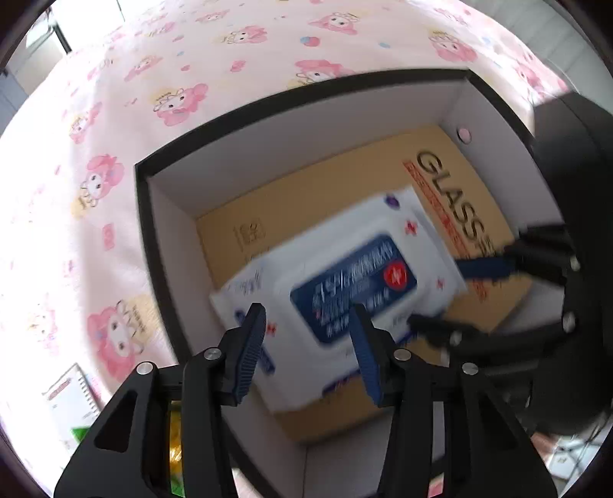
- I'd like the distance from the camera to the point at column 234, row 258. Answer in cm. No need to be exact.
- 18 centimeters.
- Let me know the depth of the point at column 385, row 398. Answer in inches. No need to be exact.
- 2 inches.
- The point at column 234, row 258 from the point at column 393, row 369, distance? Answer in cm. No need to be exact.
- 14 centimeters.
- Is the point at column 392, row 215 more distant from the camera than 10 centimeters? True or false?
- True.
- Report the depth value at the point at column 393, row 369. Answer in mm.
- 69 millimeters.
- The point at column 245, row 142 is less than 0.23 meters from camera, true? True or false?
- True.
